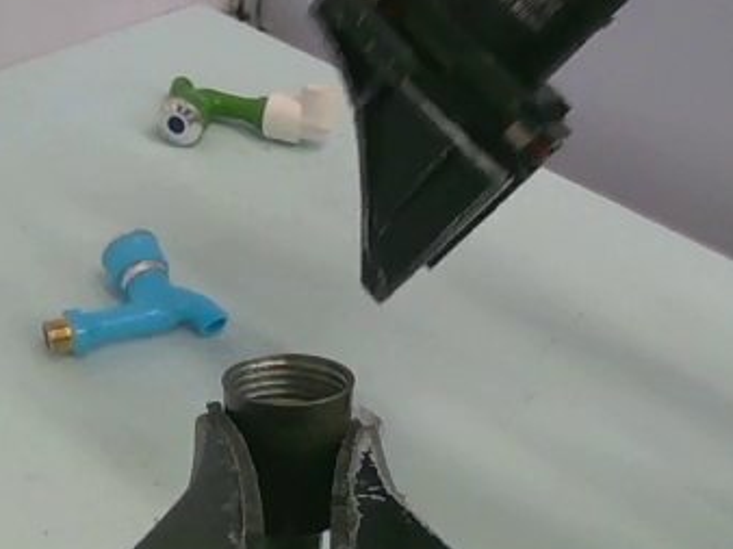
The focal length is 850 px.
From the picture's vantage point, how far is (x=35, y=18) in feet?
2.440

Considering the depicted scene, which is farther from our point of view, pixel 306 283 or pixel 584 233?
pixel 584 233

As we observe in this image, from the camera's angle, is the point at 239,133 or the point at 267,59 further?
the point at 267,59

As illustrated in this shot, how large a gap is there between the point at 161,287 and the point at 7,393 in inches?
4.44

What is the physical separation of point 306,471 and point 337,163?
595 millimetres

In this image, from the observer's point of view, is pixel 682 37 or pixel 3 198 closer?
pixel 3 198

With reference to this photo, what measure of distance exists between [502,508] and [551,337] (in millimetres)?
160

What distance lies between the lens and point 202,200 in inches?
25.29

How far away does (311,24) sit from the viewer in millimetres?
946

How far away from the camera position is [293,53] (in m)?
0.865

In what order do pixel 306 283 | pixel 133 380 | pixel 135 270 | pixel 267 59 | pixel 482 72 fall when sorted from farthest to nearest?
1. pixel 267 59
2. pixel 306 283
3. pixel 135 270
4. pixel 133 380
5. pixel 482 72

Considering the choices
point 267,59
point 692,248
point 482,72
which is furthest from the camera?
point 267,59

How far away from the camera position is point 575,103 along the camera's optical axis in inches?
31.90

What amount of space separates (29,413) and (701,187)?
1.975ft

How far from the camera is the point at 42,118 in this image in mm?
689

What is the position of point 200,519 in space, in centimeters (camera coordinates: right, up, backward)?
(-2.0, -3.0, -10.1)

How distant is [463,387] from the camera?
538 millimetres

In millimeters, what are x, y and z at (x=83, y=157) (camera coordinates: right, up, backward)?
(-222, 91, -657)

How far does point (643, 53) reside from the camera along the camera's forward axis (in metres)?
0.759

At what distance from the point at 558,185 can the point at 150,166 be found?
348mm

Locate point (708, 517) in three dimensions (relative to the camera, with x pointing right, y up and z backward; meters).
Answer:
(0.198, -0.142, -0.495)

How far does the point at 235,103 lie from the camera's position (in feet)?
2.363

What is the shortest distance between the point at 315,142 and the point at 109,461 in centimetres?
37.5
